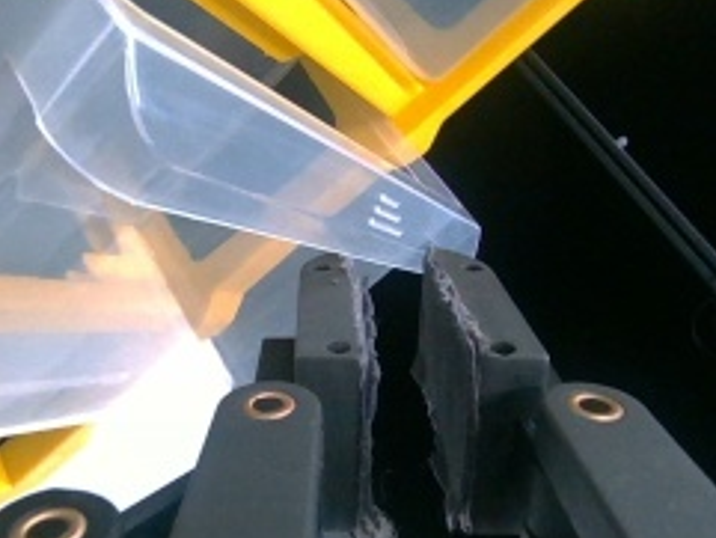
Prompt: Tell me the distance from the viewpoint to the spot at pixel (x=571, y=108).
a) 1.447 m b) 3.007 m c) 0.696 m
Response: a)

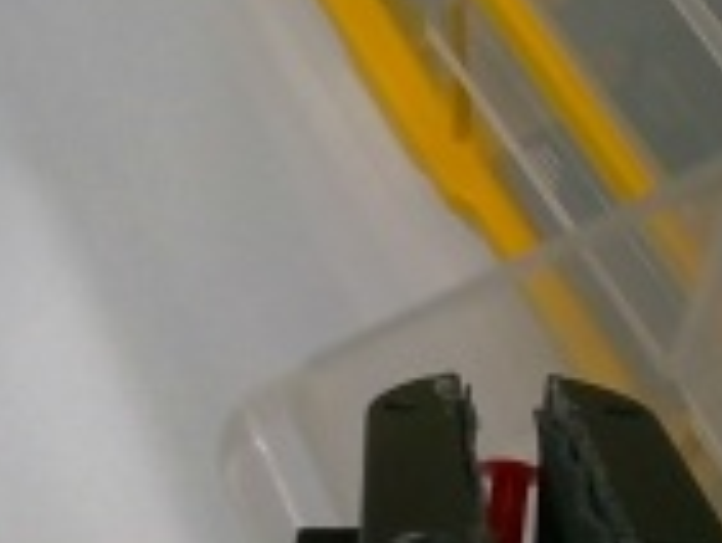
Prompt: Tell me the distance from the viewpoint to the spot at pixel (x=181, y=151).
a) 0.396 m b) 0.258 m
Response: a)

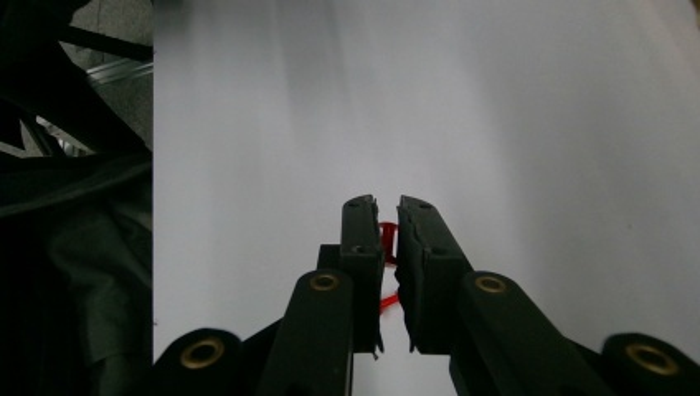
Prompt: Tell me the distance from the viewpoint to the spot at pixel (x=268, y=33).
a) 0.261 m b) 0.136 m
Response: a)

